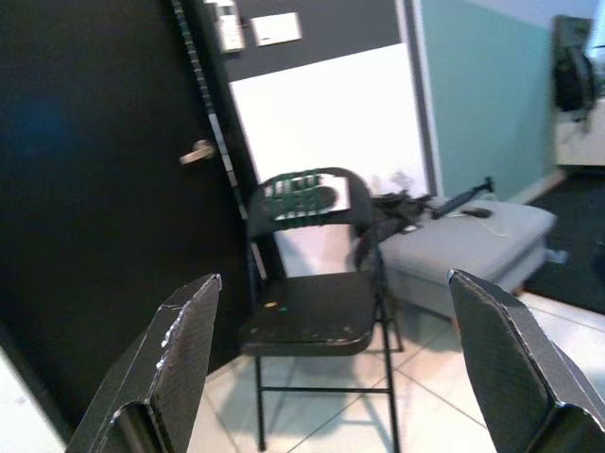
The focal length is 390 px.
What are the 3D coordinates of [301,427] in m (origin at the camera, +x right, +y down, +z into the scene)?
(-0.008, 0.607, 1.120)

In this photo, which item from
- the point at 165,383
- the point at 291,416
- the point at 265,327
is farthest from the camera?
the point at 291,416

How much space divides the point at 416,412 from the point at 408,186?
30.48 inches

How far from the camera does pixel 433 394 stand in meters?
1.113

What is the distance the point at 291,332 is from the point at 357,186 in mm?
437

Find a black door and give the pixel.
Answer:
(104, 188)

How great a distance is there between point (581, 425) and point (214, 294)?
0.293 ft

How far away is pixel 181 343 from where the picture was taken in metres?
0.078

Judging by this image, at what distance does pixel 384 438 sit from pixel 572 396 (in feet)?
3.703

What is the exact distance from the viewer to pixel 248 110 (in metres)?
1.201

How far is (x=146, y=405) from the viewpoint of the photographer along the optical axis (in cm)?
6.9

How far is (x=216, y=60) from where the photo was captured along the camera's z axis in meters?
1.121

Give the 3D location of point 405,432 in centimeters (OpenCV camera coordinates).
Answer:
(27.4, 57.1, 102.6)

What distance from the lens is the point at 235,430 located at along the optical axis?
1.159 m

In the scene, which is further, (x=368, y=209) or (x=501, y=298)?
(x=368, y=209)

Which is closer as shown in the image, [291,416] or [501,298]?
[501,298]

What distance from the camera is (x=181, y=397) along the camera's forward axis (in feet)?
0.261

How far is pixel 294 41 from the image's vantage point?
48.89 inches
